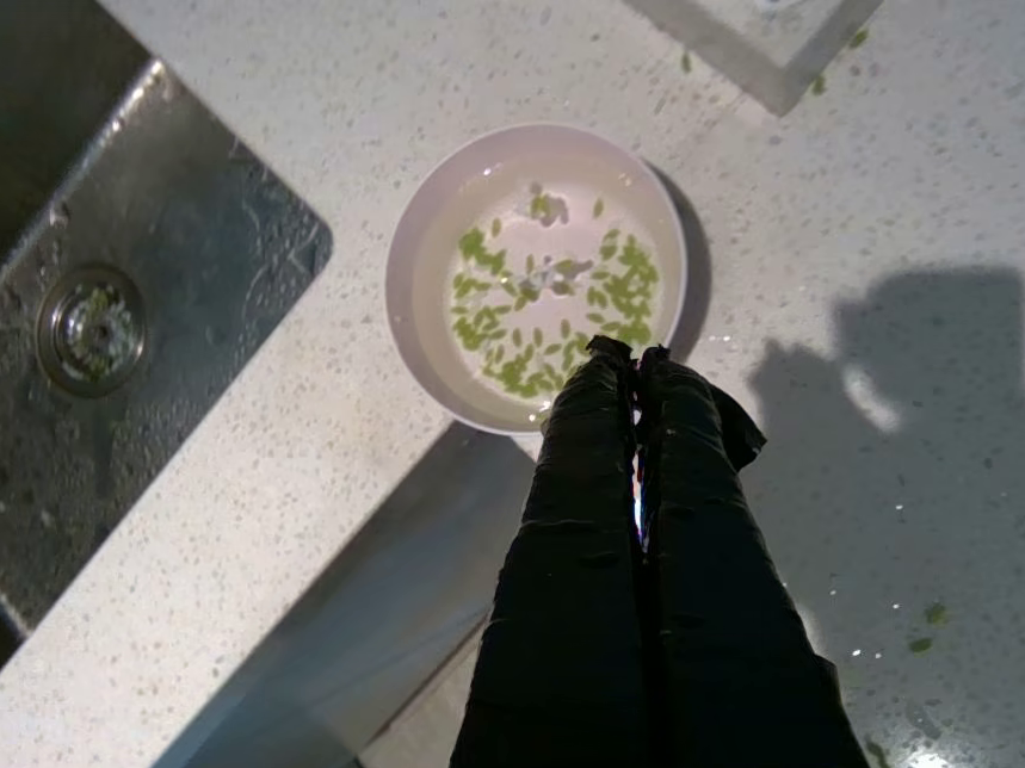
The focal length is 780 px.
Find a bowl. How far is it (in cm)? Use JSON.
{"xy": [537, 254], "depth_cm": 33.1}
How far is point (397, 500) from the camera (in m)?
0.373
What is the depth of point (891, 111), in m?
0.310
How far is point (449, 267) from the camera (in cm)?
33.8
